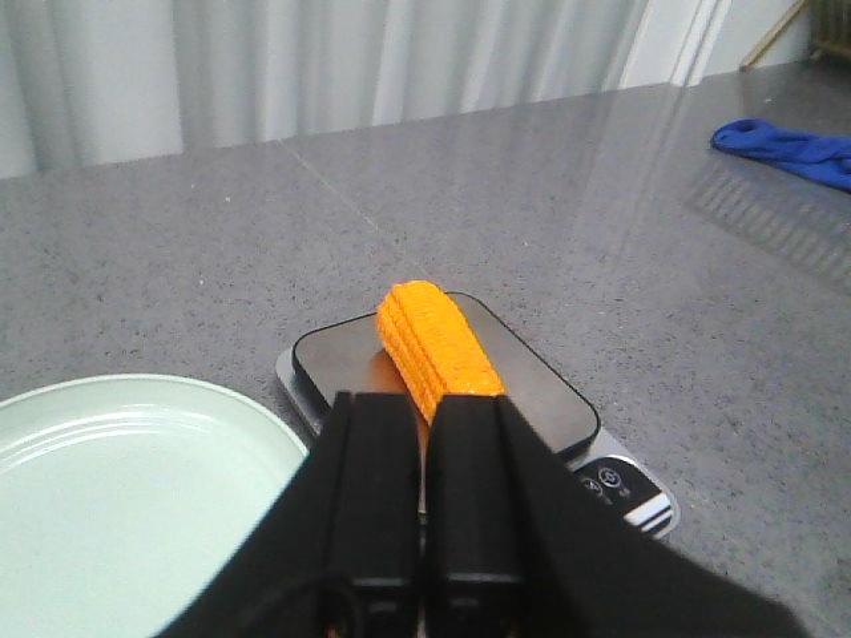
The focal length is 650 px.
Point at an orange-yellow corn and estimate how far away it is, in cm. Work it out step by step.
Location: (435, 351)
Opposite edges: (397, 368), (469, 328)
Size in the image = √((469 - 397)² + (368 - 328)²) = 82 px
Real size ≈ 4.6 cm
Depth = focal length × real size / size in the image = 650 × 4.6 / 82 = 36.5 cm
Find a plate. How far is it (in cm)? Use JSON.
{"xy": [137, 477], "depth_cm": 32.5}
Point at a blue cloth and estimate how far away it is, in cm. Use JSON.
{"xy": [817, 158], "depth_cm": 84.6}
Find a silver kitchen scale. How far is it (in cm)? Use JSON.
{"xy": [338, 358], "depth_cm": 37.6}
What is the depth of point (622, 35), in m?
0.945
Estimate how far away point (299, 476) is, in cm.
8.8
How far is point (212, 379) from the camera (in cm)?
39.3
